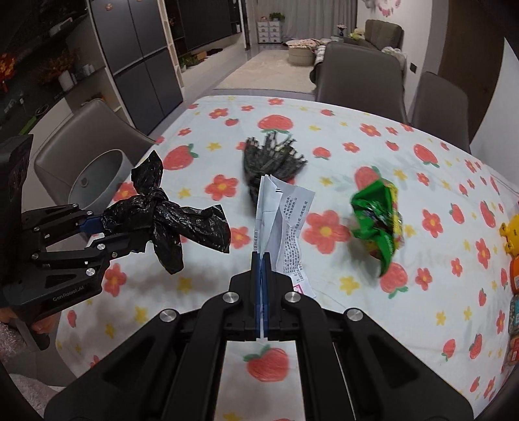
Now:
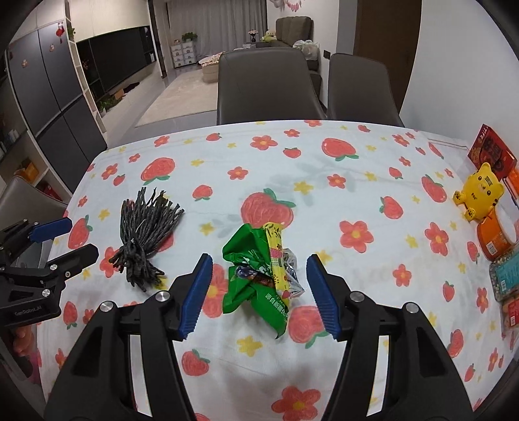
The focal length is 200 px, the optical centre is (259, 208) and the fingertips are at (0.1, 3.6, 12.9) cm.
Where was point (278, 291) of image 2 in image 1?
[395, 234]
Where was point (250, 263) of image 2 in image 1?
[375, 210]
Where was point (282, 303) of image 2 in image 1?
[393, 246]
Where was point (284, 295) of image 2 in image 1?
[398, 238]
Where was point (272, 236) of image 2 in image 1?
[394, 194]
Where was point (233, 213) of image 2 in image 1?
[348, 176]
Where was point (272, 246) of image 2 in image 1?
[394, 201]
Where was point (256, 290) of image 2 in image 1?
[379, 231]
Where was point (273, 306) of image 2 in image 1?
[388, 246]
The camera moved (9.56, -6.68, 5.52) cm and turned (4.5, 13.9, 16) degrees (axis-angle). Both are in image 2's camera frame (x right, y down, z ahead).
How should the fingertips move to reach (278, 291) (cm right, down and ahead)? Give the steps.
Match in image 1: (395, 234)
Lens distortion: too large to triangulate
Depth ≈ 16.9 cm
Right of the camera ≈ 1.7 cm
Down from the camera ≈ 7.5 cm
Offset = (right, down, depth) − fingertips = (1.7, 7.5, 16.9) − (0.1, 3.6, 12.9) = (1.6, 3.9, 4.0) cm
Between the fingers? no
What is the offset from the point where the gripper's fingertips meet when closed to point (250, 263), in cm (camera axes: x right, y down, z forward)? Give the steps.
Match in image 1: (375, 210)
Lens distortion: too large to triangulate
Depth ≈ 19.3 cm
Right of the camera ≈ -0.9 cm
Down from the camera ≈ 5.5 cm
Offset = (right, down, depth) − fingertips = (-0.9, 5.5, 19.3) − (0.1, 3.6, 12.9) = (-1.0, 1.9, 6.4) cm
Between the fingers? no
